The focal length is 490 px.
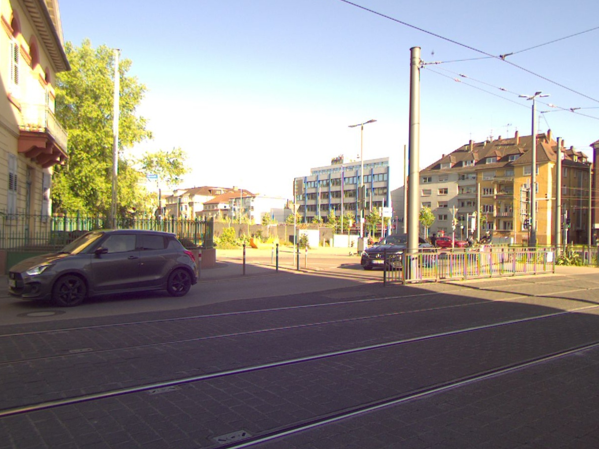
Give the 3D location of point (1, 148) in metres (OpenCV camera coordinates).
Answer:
(-9.09, -2.25, 14.37)

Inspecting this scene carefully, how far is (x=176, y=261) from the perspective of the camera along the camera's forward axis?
35.5 feet

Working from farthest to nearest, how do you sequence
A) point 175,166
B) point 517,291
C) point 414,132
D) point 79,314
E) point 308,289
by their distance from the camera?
1. point 175,166
2. point 414,132
3. point 517,291
4. point 308,289
5. point 79,314

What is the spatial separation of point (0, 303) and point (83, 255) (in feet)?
5.59

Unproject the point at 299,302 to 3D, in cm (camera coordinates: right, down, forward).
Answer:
(0, 144, 933)

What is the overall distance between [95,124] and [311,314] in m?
47.8

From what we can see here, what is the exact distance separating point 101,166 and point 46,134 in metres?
40.4

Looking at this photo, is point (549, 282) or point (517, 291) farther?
point (549, 282)

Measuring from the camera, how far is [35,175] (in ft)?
63.3

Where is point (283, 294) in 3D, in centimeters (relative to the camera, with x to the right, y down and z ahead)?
(-34, 139, 998)

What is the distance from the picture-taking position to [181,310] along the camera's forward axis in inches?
317

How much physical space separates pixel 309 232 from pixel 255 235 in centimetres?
656

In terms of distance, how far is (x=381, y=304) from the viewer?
9.25 m

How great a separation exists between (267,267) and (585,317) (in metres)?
11.0

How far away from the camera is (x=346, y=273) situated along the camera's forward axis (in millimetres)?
16064

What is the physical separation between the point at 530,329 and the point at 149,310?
232 inches

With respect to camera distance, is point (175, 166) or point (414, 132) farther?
point (175, 166)

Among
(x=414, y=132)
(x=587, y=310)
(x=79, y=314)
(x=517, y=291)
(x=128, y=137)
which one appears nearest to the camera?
(x=79, y=314)

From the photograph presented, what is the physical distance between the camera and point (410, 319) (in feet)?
25.3

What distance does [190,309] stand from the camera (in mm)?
8241

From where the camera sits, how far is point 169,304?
9.08m

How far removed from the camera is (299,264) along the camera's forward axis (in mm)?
19492

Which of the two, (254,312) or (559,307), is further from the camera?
(559,307)
